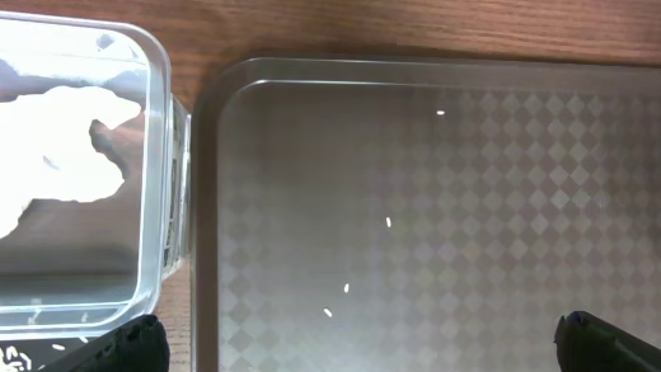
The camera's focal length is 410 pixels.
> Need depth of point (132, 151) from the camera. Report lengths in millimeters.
The range from the camera to point (132, 151) is 270 mm.
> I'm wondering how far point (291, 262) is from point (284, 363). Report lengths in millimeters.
The distance from point (284, 363) to point (291, 262) is 67 mm.
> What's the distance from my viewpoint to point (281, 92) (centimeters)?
The depth of point (281, 92) is 28.5 cm.
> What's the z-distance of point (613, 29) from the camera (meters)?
Point (613, 29) is at a depth of 0.311 m.
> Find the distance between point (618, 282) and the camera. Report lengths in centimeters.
The depth of point (618, 282) is 29.5 cm.
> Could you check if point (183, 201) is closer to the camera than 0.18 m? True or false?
False
